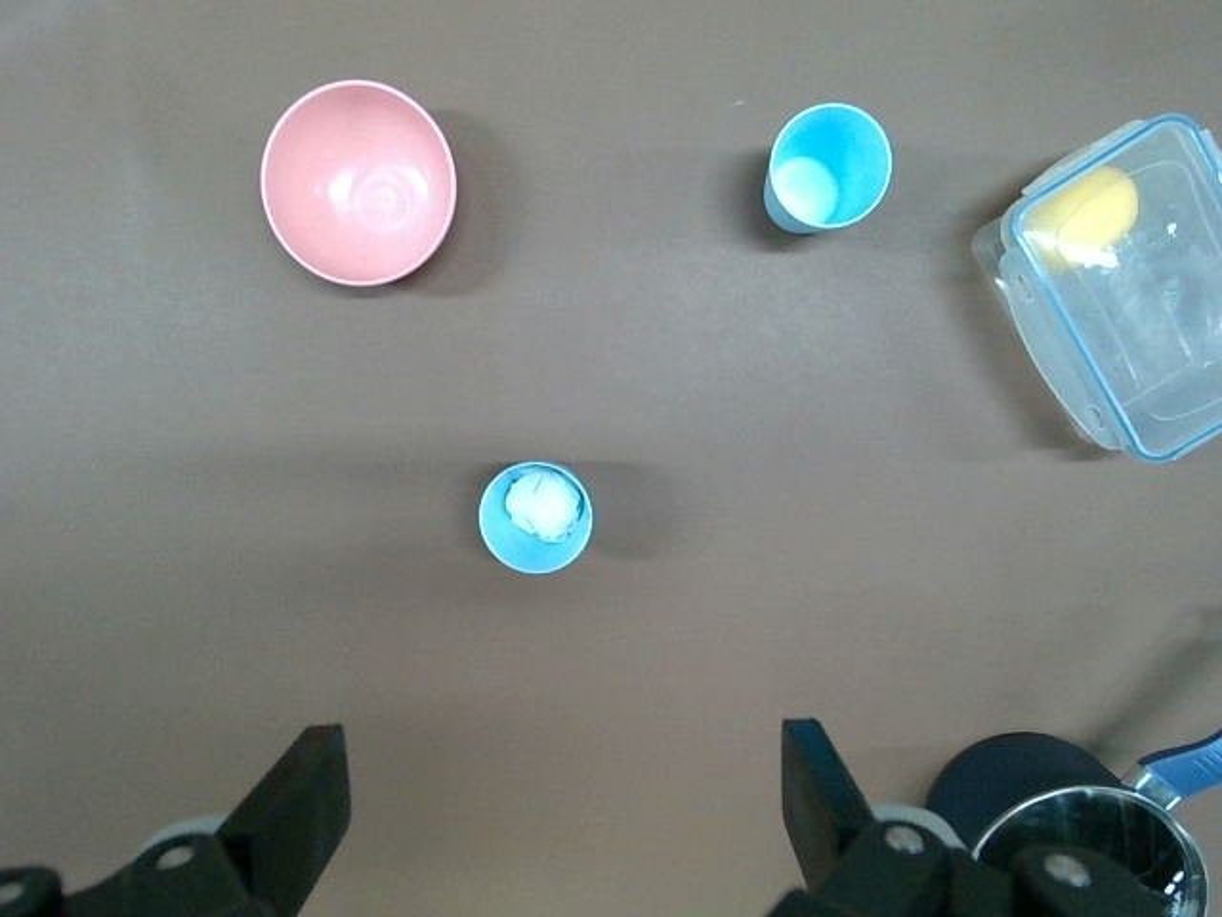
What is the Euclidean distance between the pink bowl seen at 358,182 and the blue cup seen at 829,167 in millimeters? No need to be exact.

343

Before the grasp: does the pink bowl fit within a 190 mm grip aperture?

yes

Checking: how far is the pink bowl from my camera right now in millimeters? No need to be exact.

539

